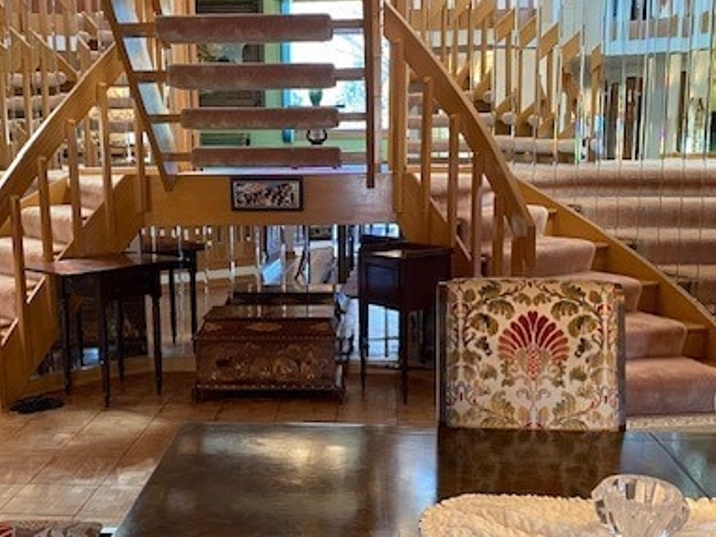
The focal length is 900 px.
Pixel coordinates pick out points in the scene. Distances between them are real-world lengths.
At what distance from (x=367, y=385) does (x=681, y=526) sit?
12.0ft

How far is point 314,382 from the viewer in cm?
457

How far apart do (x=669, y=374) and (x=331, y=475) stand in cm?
327

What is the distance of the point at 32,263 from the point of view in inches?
199

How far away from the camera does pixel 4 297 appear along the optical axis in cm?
487

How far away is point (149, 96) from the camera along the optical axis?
496 cm

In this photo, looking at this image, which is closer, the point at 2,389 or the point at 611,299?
the point at 611,299

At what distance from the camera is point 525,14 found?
593 centimetres

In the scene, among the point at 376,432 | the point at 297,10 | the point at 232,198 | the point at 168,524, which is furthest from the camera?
the point at 297,10

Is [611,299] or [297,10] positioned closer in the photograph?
[611,299]

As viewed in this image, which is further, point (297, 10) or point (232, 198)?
point (297, 10)

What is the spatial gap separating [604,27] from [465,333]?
393 cm

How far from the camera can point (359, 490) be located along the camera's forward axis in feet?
4.87

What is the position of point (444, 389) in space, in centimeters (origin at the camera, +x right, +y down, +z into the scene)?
(19, 27, 200)

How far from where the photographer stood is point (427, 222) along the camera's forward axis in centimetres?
505

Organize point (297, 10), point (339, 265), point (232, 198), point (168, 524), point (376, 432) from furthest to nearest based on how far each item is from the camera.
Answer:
point (297, 10) → point (339, 265) → point (232, 198) → point (376, 432) → point (168, 524)

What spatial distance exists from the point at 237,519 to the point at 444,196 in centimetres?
425

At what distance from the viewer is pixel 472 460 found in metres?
1.65

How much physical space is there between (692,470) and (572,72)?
432 centimetres

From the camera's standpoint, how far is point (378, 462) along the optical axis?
5.33 feet

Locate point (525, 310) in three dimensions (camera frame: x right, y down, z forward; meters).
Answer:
(0.37, 0.10, 2.02)

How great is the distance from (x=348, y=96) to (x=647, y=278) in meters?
5.82

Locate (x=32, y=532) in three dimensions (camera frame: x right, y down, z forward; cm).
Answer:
(-55, 45, 149)
